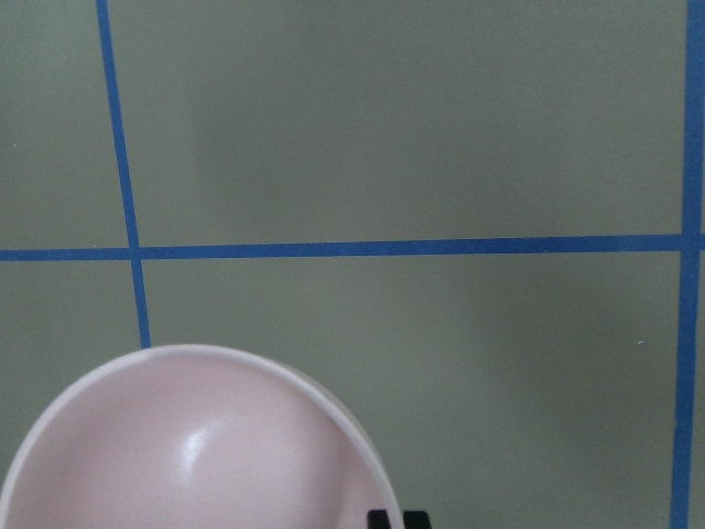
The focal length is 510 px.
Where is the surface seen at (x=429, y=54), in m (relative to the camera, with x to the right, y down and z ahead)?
(0.049, -0.133, 0.324)

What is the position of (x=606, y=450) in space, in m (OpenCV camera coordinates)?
(0.165, 0.122, 0.329)

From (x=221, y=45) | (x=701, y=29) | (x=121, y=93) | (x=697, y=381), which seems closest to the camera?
(x=701, y=29)

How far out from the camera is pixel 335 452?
193mm

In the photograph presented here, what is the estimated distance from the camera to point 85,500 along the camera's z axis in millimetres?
186

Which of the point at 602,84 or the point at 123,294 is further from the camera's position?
the point at 123,294

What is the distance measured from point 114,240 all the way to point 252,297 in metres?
0.131

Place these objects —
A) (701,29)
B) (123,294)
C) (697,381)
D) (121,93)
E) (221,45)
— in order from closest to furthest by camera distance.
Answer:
(701,29)
(697,381)
(221,45)
(121,93)
(123,294)

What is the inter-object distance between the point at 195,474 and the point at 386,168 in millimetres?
223

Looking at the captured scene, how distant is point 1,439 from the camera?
48.4 centimetres

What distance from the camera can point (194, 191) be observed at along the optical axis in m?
0.388

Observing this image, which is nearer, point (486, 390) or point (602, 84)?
point (602, 84)

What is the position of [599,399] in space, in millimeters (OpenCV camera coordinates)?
(158, 88, 326)

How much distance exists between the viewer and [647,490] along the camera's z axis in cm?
32.5

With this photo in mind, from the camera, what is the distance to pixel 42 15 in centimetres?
40.4

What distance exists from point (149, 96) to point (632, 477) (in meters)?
0.433

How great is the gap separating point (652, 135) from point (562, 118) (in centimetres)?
5.1

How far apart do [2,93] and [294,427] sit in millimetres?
414

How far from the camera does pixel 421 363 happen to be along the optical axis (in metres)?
0.356

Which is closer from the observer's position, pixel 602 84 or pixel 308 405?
pixel 308 405

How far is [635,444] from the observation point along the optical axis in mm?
323

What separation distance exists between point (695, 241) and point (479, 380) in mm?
155

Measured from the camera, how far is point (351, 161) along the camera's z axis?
34.9 centimetres
